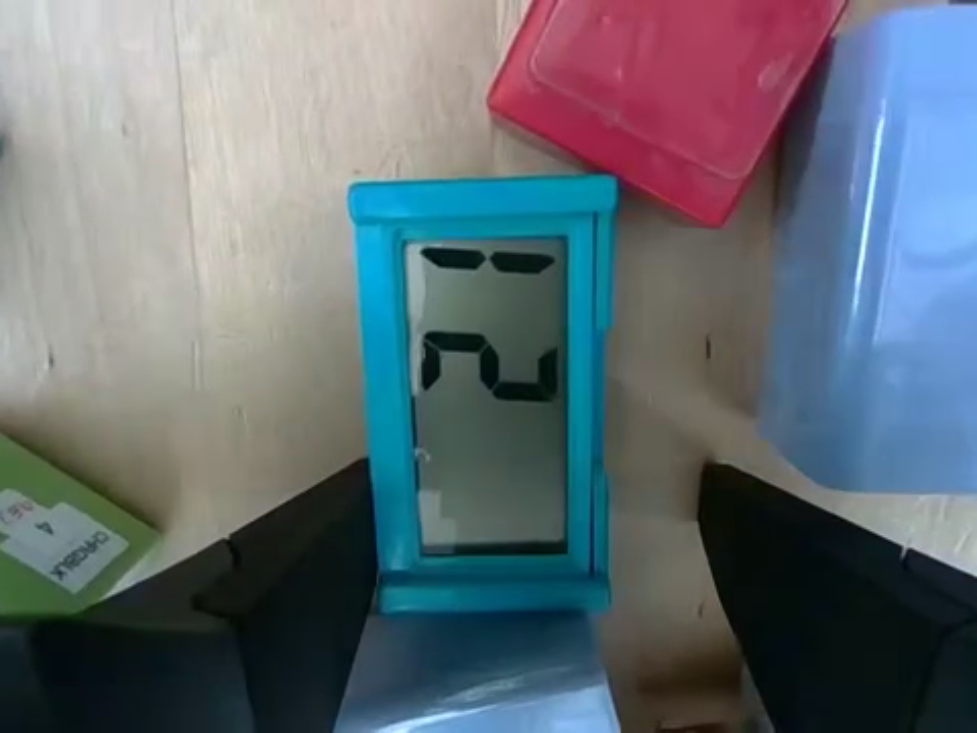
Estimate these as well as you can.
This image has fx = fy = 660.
How far does the blue clock at pixel column 485, row 398 sit to either side of the jaws? Roughly is fine.
1 cm left

